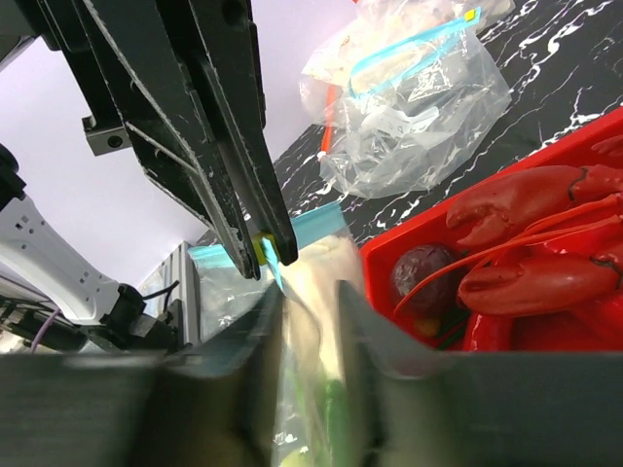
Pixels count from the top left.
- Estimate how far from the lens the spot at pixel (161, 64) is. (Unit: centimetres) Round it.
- 11 cm.
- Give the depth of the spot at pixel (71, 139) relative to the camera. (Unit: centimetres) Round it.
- 71 cm.
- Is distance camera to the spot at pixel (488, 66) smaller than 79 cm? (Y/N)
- Y.
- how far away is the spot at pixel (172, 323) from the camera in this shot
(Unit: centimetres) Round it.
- 65 cm.
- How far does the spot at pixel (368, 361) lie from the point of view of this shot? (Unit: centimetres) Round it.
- 7 cm.
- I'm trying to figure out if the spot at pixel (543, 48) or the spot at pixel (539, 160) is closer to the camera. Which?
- The spot at pixel (539, 160).
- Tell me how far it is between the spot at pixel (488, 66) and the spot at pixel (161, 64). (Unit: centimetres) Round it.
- 41 cm.
